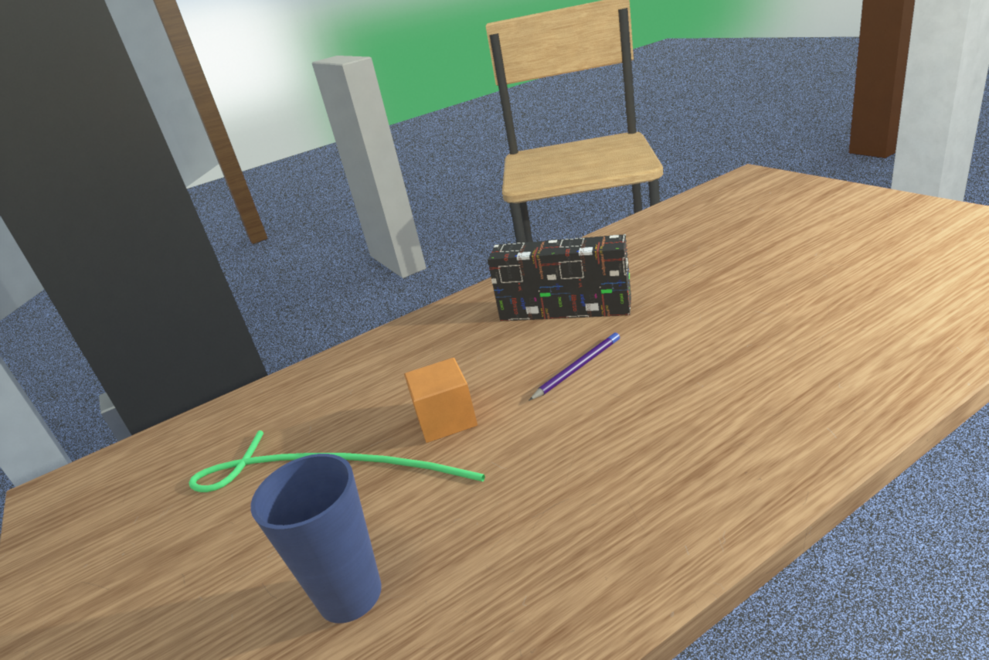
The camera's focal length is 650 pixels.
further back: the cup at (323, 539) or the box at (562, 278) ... the box
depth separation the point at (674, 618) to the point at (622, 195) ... 2462 millimeters
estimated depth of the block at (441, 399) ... 616 millimeters
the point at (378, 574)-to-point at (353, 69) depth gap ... 1675 millimeters
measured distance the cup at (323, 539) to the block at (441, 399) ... 214 millimeters
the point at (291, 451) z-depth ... 663 millimeters
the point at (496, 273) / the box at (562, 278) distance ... 79 millimeters
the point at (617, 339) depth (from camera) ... 723 millimeters
